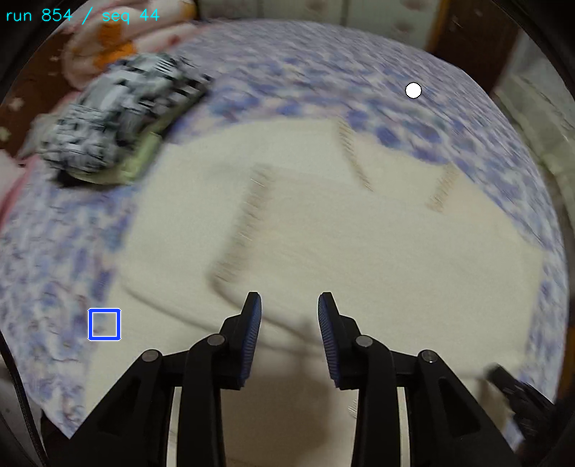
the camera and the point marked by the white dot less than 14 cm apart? nope
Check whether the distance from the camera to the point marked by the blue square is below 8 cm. nope
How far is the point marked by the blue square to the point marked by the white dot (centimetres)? 62.5 cm
